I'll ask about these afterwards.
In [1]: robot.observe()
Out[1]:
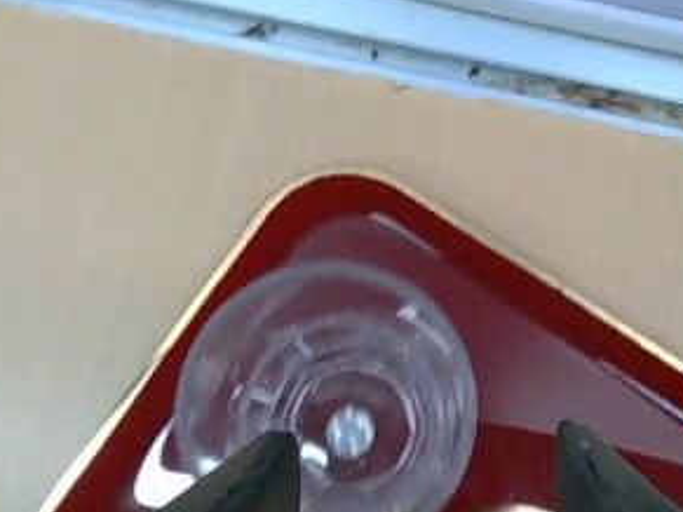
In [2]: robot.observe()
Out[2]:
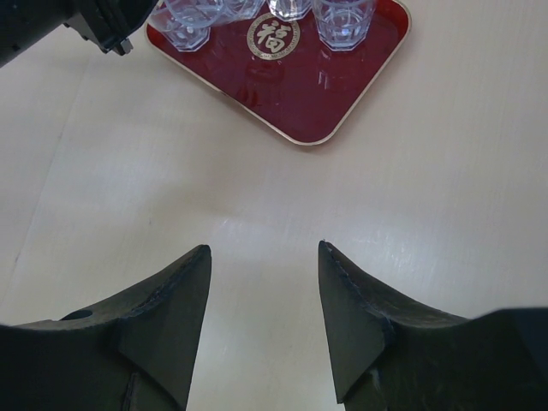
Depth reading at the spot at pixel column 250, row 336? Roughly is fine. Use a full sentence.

In camera coordinates, the spot at pixel column 250, row 336 has a depth of 0.30m.

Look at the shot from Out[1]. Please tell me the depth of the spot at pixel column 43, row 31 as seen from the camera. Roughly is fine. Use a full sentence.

Measured from the camera, the spot at pixel column 43, row 31 is 0.30m away.

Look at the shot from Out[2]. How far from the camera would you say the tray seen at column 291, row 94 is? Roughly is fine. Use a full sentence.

The tray seen at column 291, row 94 lies at roughly 0.33m from the camera.

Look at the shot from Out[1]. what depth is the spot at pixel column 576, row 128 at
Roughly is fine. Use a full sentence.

The image puts the spot at pixel column 576, row 128 at a depth of 0.28m.

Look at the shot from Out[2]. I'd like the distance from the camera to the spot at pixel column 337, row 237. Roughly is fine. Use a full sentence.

The range from the camera to the spot at pixel column 337, row 237 is 0.30m.

